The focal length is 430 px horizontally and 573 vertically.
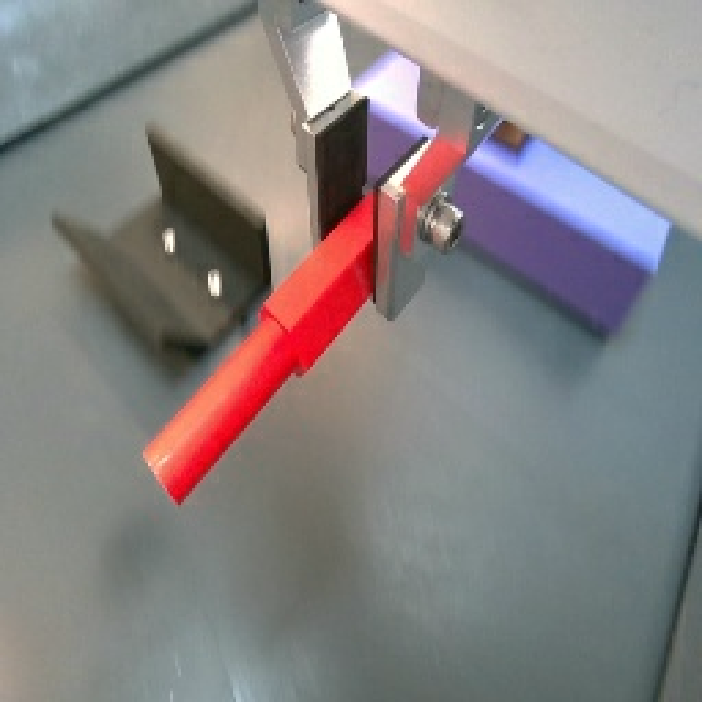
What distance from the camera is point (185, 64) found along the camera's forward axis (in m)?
0.45

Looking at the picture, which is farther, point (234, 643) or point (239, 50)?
point (239, 50)

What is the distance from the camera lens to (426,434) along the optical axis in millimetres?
257

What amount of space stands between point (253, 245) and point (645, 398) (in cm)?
26.6

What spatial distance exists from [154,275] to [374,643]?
22.9 centimetres

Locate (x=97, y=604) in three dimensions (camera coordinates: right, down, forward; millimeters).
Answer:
(-120, 94, 208)

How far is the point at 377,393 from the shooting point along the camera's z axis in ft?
0.89

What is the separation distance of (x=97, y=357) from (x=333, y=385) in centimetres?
15.4

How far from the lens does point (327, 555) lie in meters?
0.22

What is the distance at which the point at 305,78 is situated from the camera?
12.8 centimetres

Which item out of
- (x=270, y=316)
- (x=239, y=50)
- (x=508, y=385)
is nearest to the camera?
(x=270, y=316)

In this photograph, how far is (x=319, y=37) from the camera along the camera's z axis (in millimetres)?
127

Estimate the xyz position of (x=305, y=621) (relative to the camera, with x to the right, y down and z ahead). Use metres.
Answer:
(-0.018, 0.099, 0.207)

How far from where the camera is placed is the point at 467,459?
250mm

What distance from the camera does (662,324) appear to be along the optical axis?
304 mm

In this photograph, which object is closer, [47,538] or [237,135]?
[47,538]

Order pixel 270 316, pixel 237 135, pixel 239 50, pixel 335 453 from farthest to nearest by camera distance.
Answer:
1. pixel 239 50
2. pixel 237 135
3. pixel 335 453
4. pixel 270 316

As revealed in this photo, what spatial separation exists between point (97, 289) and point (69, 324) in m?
0.03

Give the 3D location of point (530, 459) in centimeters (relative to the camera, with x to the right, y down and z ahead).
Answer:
(11.1, 4.8, 25.2)

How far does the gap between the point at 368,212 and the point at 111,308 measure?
0.737 feet

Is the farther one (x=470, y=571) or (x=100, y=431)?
(x=100, y=431)

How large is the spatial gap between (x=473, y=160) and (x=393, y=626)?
228 mm

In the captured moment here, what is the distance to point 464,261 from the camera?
0.33m
